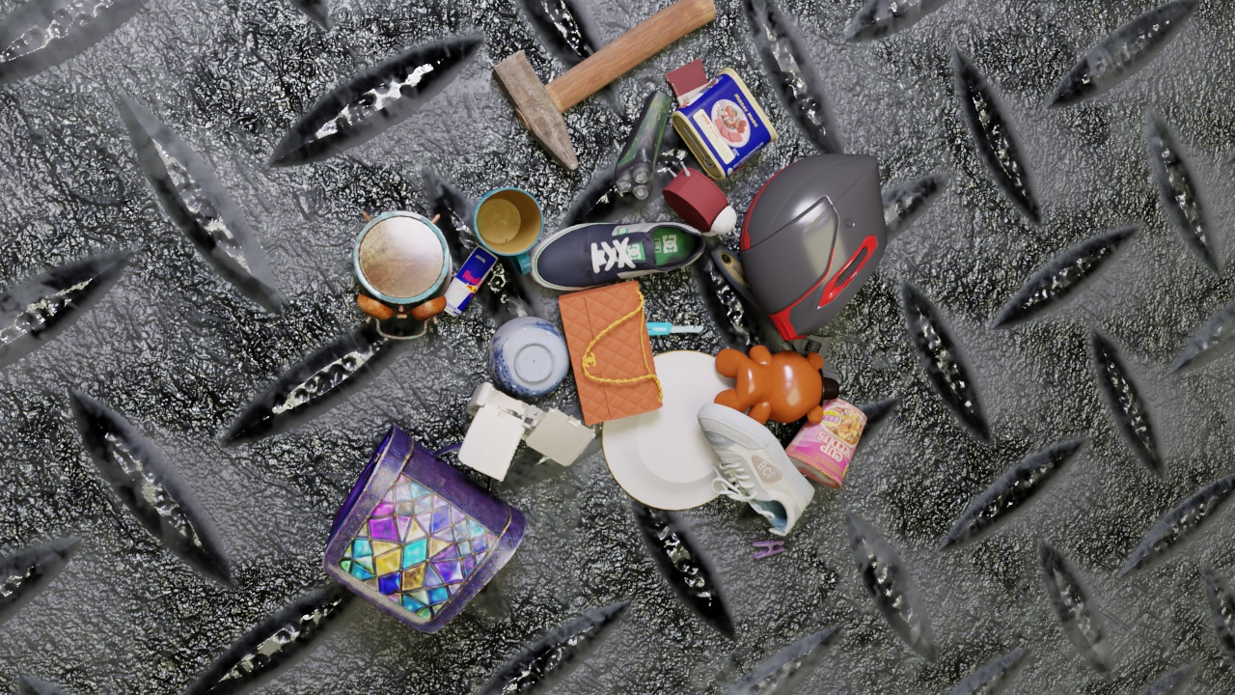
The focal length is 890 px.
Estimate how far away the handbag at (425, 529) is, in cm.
111.7
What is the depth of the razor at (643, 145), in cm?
116.2
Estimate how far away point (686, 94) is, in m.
1.20
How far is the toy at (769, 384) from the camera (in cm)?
123.1
